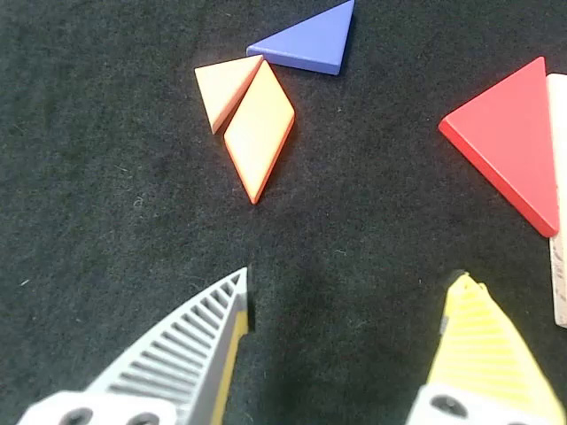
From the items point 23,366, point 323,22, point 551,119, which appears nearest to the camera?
point 23,366

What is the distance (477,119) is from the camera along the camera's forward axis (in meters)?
0.184

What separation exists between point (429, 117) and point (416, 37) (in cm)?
5.1

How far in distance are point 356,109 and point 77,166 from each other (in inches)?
5.27

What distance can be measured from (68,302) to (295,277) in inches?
3.57

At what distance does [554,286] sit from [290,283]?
10.9 centimetres

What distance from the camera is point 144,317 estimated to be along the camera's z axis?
159 mm

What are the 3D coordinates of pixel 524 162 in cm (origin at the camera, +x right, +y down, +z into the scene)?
(10.9, -2.0, 17.6)

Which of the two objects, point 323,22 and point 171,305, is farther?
point 323,22

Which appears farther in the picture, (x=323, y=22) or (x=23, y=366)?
(x=323, y=22)

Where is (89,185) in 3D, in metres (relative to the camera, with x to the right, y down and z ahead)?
(-0.082, -0.010, 0.179)

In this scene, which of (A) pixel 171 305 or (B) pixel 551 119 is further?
(B) pixel 551 119

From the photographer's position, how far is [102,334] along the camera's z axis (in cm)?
15.6

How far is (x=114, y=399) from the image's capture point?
0.073m

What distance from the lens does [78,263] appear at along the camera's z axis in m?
0.166

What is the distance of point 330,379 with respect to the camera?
152 mm

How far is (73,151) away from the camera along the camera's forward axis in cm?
18.5

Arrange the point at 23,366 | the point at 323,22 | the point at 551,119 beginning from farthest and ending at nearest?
the point at 323,22
the point at 551,119
the point at 23,366

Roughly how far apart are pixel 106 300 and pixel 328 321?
88 mm

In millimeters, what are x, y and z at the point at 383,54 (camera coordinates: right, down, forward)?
(57, -81, 212)

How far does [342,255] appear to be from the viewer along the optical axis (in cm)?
17.0

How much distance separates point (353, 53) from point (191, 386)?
0.606 feet

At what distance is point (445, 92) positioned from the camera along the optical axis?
0.203m
